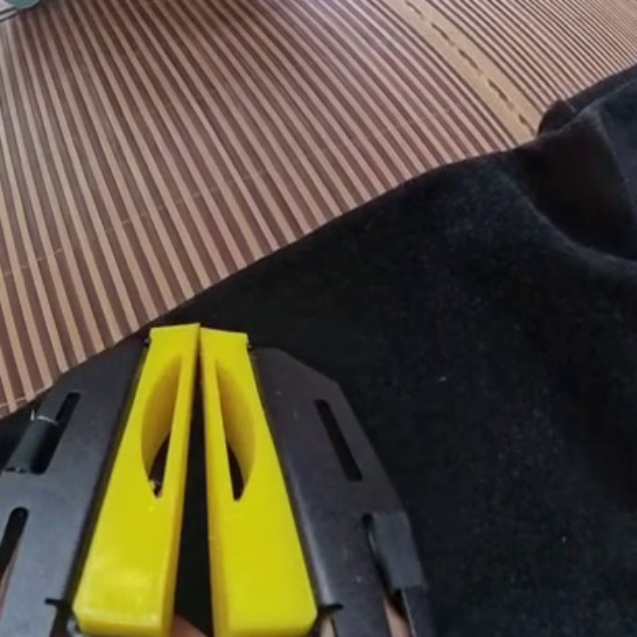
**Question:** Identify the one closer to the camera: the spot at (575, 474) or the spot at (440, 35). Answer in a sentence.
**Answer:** From the camera's viewpoint, the closer of the spot at (575, 474) and the spot at (440, 35) is the spot at (575, 474).

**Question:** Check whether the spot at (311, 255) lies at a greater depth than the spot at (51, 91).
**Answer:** nope

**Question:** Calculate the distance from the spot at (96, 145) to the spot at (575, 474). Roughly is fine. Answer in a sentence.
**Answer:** A straight line from the spot at (96, 145) to the spot at (575, 474) would be 0.34 m long.

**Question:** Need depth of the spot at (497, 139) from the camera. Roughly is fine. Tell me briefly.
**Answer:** The depth of the spot at (497, 139) is 0.31 m.

